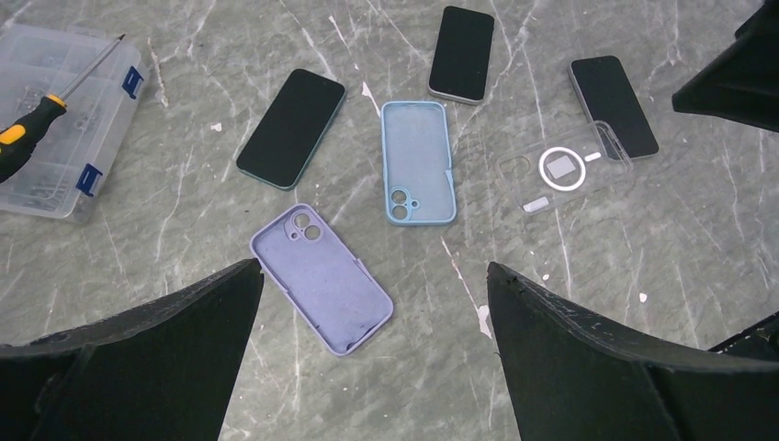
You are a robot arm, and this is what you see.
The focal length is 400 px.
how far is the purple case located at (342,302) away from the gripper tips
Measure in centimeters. 25.4 centimetres.
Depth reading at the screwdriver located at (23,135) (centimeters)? 36.1 centimetres.
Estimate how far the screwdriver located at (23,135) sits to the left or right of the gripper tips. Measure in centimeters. 33.2 centimetres to the left.
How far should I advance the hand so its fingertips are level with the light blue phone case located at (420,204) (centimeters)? 20.9 centimetres.
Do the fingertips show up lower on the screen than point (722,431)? No.
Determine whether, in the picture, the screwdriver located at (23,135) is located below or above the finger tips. Above.
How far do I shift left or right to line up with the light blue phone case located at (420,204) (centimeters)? 3.9 centimetres to the right.
